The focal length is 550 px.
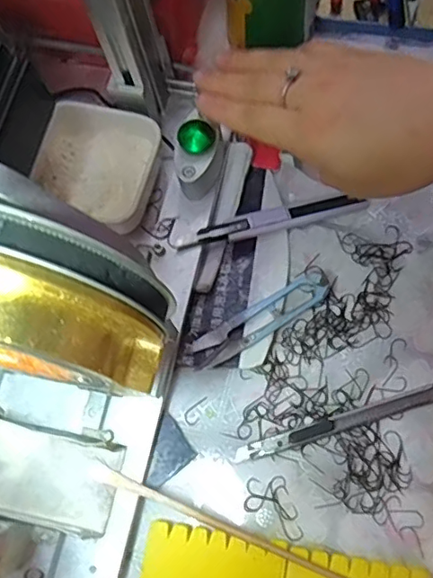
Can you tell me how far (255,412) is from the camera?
1.136 ft

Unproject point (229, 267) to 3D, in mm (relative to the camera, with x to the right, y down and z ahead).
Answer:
(9, -14, 377)

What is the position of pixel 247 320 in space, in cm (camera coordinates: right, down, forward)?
(2.1, 2.1, 35.9)

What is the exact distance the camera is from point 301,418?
0.34 metres

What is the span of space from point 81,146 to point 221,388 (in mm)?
192

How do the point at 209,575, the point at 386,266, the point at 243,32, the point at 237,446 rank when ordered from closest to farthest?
the point at 209,575 → the point at 237,446 → the point at 386,266 → the point at 243,32

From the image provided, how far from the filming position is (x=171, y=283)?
361mm

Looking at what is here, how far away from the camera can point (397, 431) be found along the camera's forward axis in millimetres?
331

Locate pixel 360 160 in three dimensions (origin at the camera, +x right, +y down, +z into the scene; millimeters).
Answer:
(77, -68, 296)

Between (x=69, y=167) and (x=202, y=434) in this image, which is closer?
(x=202, y=434)

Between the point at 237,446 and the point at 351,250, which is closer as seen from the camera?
the point at 237,446

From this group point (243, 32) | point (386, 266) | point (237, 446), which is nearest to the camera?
point (237, 446)

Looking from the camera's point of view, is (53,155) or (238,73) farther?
(53,155)

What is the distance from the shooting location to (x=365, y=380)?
1.127ft

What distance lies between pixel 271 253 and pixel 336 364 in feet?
0.29

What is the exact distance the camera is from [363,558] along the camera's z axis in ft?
0.99

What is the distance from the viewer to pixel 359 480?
1.061 feet

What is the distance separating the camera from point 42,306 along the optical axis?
18.8 cm

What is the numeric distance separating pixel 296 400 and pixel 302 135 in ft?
0.52

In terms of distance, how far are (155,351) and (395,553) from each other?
19.6 cm

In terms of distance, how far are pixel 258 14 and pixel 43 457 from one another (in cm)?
32.0

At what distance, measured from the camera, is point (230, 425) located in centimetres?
34.4

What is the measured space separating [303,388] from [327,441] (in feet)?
0.12
